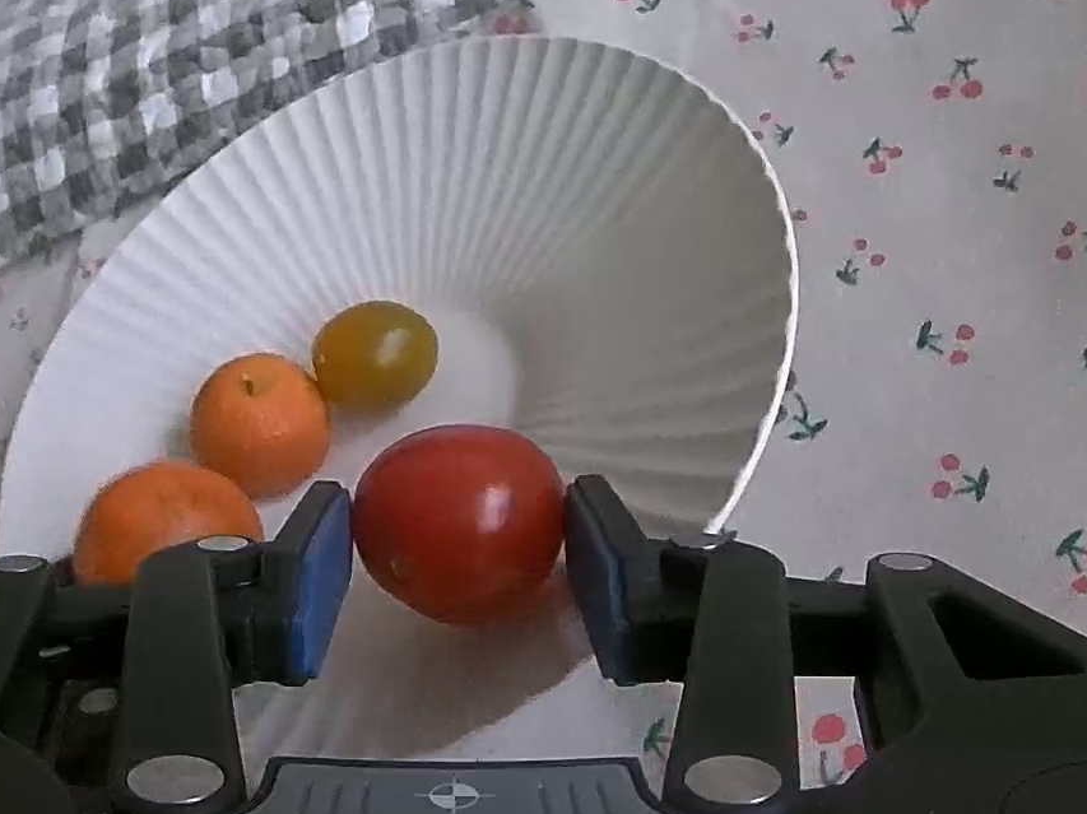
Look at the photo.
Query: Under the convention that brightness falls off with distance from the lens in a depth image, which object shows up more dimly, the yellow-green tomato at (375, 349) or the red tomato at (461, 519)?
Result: The yellow-green tomato
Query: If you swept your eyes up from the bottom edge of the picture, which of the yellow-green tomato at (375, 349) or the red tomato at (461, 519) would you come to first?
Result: The red tomato
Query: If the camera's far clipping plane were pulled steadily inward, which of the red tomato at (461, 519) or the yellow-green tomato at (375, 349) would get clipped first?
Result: The yellow-green tomato
